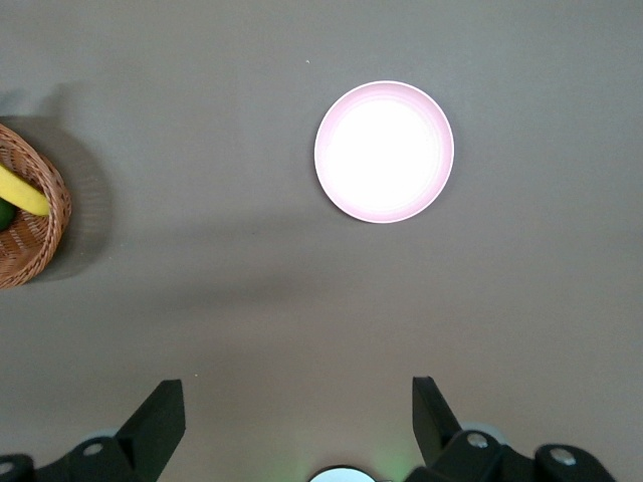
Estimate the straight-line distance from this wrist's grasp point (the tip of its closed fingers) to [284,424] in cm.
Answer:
56.6

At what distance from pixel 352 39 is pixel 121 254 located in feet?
1.537

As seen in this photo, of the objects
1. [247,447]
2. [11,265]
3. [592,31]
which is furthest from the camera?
[247,447]

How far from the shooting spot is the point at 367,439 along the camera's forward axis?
2.204 ft

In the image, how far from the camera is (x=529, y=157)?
0.564 metres

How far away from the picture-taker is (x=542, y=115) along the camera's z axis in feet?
1.809

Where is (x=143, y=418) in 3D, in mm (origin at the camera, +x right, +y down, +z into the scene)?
(-56, 54, 119)

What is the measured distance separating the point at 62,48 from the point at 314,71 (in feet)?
1.155

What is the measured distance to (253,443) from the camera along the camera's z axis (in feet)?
2.216

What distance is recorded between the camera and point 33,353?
64.0 centimetres

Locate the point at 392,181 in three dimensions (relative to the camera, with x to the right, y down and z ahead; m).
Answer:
(0.099, -0.089, 0.565)

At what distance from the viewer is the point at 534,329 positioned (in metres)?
0.624

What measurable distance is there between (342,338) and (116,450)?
544 millimetres

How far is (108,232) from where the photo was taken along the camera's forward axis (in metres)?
0.594

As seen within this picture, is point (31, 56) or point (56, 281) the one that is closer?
point (31, 56)

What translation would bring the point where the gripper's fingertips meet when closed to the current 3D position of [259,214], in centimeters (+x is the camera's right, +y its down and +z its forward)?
(-8.6, -10.2, 42.2)

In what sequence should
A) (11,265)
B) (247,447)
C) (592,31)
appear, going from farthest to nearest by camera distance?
1. (247,447)
2. (11,265)
3. (592,31)

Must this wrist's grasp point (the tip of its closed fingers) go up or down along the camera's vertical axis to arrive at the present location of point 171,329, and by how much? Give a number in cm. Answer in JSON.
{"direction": "down", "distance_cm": 8.2}

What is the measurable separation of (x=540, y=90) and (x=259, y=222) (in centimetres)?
44.5

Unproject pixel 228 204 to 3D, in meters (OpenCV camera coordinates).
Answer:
(-0.143, -0.057, 0.583)

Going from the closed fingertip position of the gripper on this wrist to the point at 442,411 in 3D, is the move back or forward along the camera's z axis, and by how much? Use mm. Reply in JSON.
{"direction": "back", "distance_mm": 43}

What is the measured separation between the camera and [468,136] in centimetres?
55.8

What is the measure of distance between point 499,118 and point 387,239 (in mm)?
235

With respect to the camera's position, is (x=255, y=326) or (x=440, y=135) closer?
(x=440, y=135)

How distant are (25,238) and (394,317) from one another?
57.9cm

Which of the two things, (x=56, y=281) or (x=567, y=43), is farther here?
(x=56, y=281)

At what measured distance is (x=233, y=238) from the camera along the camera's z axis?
1.950 ft
